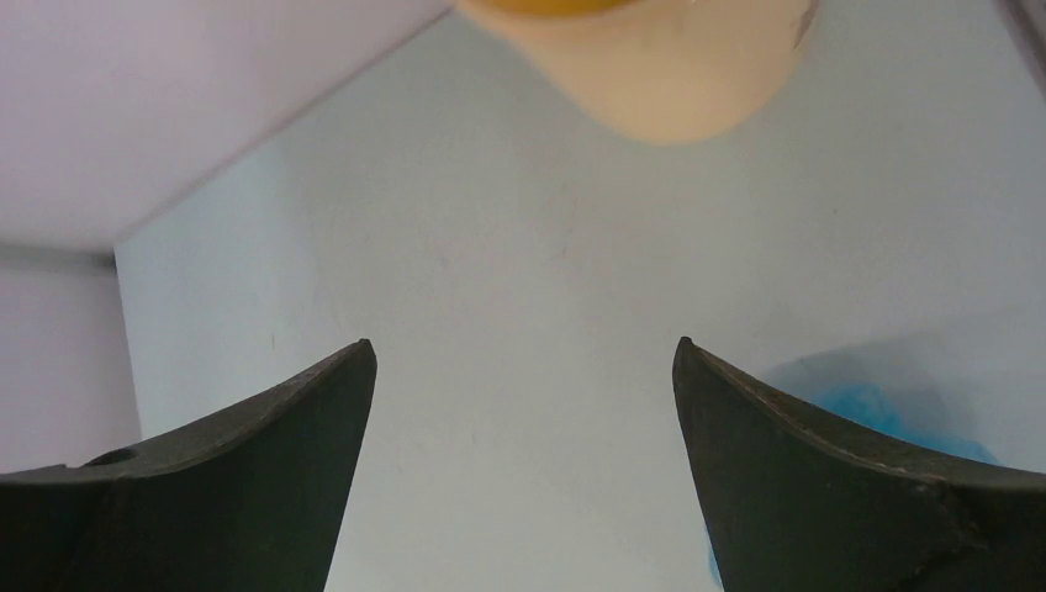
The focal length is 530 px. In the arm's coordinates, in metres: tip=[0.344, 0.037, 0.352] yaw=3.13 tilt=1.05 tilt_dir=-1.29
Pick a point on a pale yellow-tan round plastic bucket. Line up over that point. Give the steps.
Pale yellow-tan round plastic bucket: at (670, 67)
Spot straight below the gripper: (700, 346)
Error right in the picture ≈ 0.012 m (measured in the arm's xy plane; from this camera angle, the point appears left of the landing spot)
Error up in the picture ≈ 0.162 m
Picture right, in the arm's axes = (cos(yaw), sin(yaw)) = (cos(3.13), sin(3.13)) = (-1.000, 0.012)
Picture up, in the arm's axes = (-sin(yaw), cos(yaw)) = (-0.012, -1.000)
Move = error right × picture right + error up × picture up = 0.012 × (-1.000, 0.012) + 0.162 × (-0.012, -1.000) = (-0.014, -0.162) m
New position = tip + move = (0.344, 0.037) + (-0.014, -0.162) = (0.330, -0.125) m
Length of the move = √((-0.014)² + (-0.162)²) = 0.163 m
Lined up before the move (within 0.02 m)? 0.163 ≥ 0.02, so no
